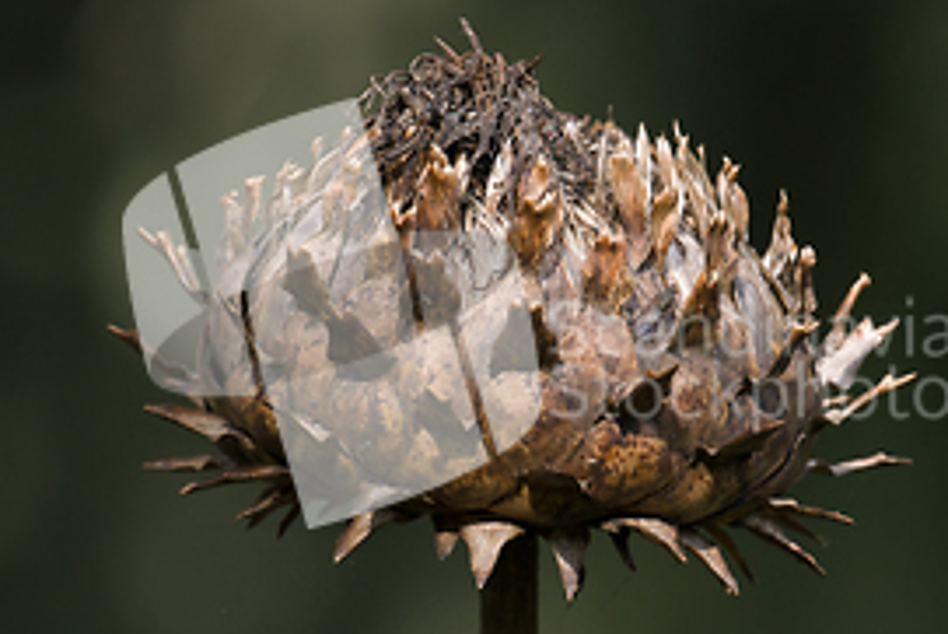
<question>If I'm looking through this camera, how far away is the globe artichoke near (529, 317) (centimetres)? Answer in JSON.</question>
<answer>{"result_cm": 25}</answer>
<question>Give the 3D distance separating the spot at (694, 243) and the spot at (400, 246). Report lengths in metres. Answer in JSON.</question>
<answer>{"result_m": 0.04}</answer>
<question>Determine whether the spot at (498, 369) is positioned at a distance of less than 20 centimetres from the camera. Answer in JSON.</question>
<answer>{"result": false}</answer>
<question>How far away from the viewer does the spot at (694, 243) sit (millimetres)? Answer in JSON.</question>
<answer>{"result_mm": 266}</answer>
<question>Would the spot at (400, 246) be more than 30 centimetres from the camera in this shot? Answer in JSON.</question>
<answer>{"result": false}</answer>
